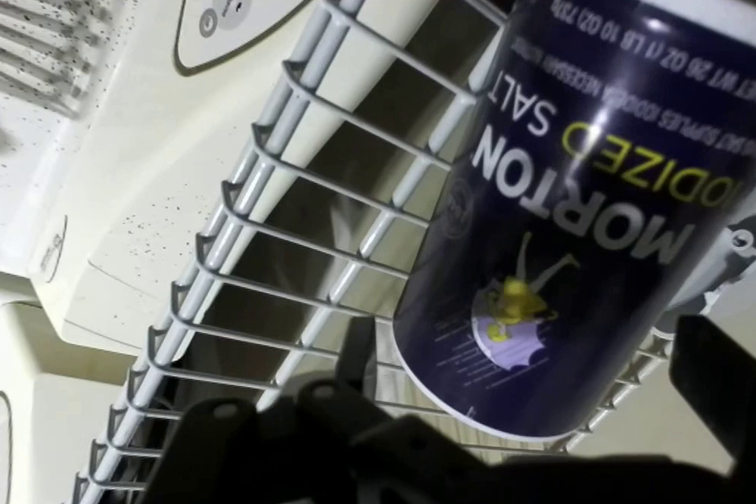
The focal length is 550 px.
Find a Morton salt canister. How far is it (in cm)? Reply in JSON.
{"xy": [656, 87], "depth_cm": 12.0}
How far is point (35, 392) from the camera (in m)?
0.47
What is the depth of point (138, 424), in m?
0.23
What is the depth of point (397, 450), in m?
0.09
